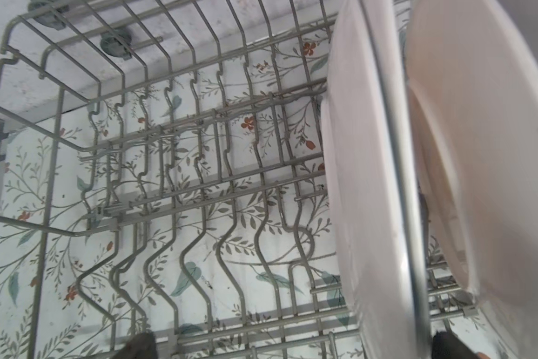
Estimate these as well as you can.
The round white plate at (521, 196) stays put; if you carried the dish rack at (185, 131) there, would you move it right or left across the image?
right
i need to know: does the round white plate at (521, 196) go farther from the camera or closer to the camera when it's moved to the dish rack at (185, 131)?
farther
On the screen, to get to the dish rack at (185, 131), which vertical direction does the round white plate at (521, 196) need to take?
up
